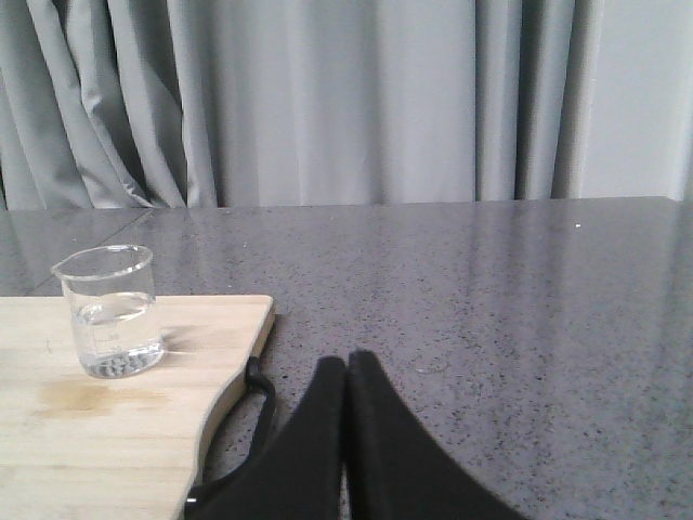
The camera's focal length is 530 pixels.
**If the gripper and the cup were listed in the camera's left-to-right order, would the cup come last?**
no

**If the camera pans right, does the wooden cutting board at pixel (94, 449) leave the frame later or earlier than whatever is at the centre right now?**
earlier

